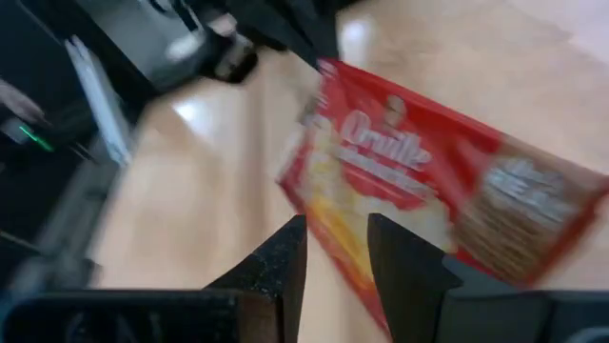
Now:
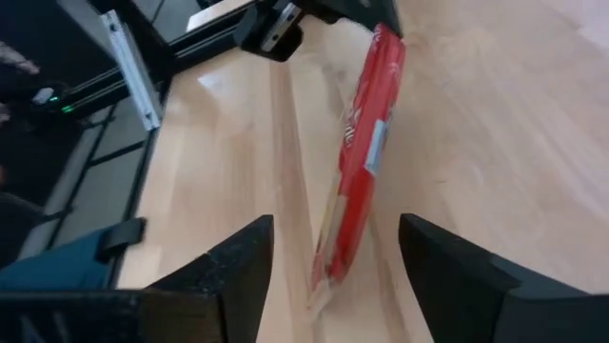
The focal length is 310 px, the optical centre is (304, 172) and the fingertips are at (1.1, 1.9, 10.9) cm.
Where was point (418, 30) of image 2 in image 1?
[395, 48]
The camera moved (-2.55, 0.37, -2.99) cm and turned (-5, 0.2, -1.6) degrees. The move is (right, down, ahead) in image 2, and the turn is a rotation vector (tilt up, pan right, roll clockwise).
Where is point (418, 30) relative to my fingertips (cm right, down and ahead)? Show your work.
Match in image 1: (395, 48)
Lens distortion: small
Corrected for the turn = (395, 48) rotated by (5, -0.2, 1.6) degrees = (401, 18)
Disparity in x = 401 - 418 = -17 px
Pixels from centre = 401 - 304 = 97 px
Depth = (focal length * move right - pixels from centre * move ahead) / disparity = (310 * (-2.55) - 97 * (-2.99)) / (-17) = (-790.5 - (-290.03)) / (-17) = -500.47 / (-17) = 29.4 cm
Right of the camera: about 10.9 cm
Down from the camera: about -13.7 cm
Offset = (right, down, depth) - fingertips = (10.9, -13.7, 29.4) - (1.1, 1.9, 10.9) = (9.8, -15.6, 18.5) cm
Would closing now pinch that exact spot? no
